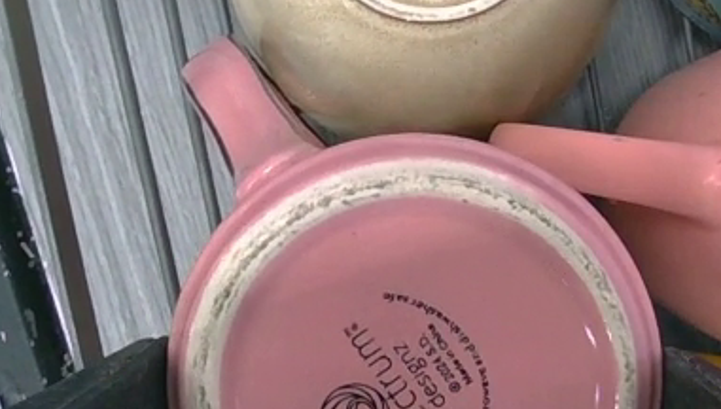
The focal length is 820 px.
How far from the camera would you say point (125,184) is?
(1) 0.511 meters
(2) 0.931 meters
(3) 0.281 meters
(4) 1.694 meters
3
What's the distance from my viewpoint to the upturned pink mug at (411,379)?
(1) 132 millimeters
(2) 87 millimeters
1
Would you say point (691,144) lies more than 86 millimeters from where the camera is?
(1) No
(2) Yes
2
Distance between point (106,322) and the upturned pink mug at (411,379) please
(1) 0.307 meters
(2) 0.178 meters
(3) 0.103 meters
2
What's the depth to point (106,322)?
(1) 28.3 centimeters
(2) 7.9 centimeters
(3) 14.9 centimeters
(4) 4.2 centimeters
1
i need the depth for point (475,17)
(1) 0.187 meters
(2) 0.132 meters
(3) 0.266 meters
1
